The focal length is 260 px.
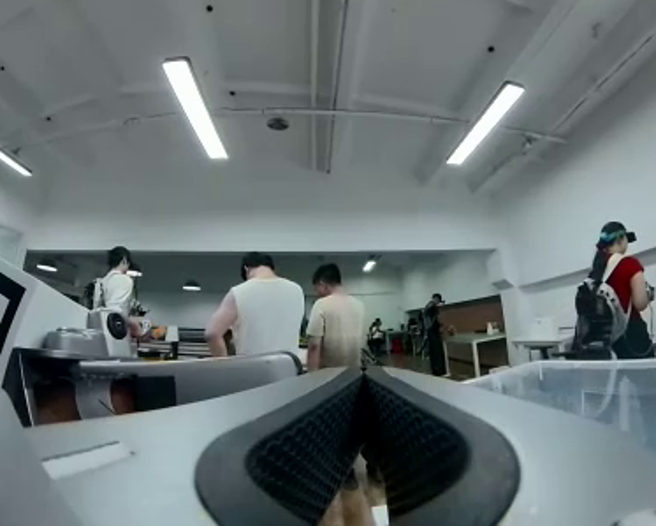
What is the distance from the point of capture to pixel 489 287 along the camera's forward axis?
4024mm

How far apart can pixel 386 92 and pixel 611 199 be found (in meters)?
2.566

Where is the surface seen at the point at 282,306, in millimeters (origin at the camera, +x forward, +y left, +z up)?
(1428, 244, -235)

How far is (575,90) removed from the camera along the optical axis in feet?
5.030

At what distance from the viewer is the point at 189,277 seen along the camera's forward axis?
504.9 cm

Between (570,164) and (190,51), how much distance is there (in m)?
4.082

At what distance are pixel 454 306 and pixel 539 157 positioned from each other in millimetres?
3314

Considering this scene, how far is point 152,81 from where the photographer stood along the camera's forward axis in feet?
7.106

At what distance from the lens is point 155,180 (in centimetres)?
333.9

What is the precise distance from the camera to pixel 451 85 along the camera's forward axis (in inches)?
82.67

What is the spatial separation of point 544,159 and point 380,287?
3.509 metres

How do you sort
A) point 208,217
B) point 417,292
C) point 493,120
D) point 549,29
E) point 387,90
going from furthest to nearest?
point 417,292
point 208,217
point 387,90
point 493,120
point 549,29

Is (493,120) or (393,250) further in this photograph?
(393,250)

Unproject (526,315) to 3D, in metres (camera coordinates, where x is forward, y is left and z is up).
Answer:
(3.138, -2.765, -0.821)

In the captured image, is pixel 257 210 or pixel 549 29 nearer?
pixel 549 29

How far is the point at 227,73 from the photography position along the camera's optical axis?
2.174m

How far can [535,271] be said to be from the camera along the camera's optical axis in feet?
9.550

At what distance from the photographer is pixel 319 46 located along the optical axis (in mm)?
1858

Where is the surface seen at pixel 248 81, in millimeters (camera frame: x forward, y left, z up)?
(2291, 846, 1780)

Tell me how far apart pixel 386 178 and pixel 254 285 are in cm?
280.6

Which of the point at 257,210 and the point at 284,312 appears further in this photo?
the point at 257,210

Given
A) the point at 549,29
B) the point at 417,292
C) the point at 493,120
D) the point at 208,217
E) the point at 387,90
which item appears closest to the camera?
the point at 549,29

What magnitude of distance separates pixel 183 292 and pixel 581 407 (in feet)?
18.663
